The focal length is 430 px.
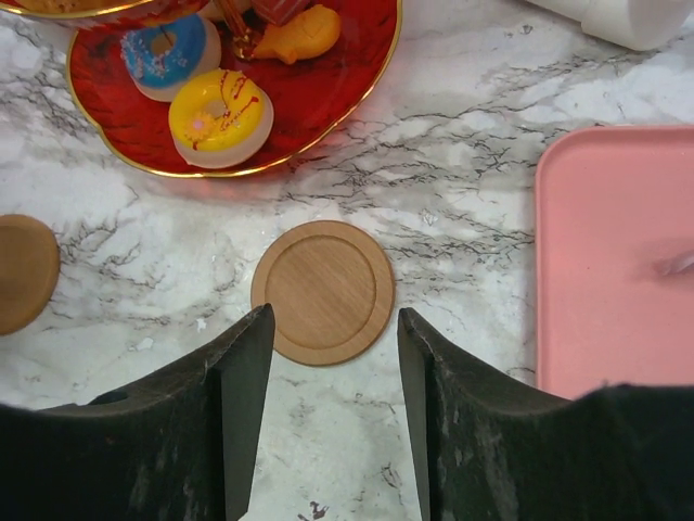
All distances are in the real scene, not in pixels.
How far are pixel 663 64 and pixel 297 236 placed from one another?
25.0cm

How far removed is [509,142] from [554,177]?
1.41 inches

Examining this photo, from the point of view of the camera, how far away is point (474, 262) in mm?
254

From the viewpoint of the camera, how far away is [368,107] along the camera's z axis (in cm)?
28.9

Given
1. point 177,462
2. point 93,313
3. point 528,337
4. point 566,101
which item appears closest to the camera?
point 177,462

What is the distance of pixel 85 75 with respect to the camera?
11.71 inches

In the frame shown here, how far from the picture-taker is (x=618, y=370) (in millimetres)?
225

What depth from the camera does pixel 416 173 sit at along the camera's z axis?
0.273m

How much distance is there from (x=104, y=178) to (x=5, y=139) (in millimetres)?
106

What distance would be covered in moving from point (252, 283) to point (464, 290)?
132mm

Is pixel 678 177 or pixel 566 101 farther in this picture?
pixel 566 101

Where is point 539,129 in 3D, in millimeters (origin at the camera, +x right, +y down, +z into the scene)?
(118, -84, 264)

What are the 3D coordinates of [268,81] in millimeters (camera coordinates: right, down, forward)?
(-59, -131, 304)

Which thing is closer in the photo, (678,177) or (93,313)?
(678,177)

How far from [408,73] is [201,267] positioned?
19.3 cm

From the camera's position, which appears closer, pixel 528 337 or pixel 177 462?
pixel 177 462

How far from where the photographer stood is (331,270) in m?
0.264

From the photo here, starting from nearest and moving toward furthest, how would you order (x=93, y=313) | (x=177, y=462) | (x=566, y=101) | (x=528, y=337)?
(x=177, y=462), (x=528, y=337), (x=566, y=101), (x=93, y=313)

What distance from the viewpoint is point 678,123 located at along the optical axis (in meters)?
0.250

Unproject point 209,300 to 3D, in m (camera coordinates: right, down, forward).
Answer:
(-0.092, 0.024, 0.279)

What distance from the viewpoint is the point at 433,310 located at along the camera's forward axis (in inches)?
9.92

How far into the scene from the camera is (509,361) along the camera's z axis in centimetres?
23.9

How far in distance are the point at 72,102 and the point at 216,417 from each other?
0.355 metres
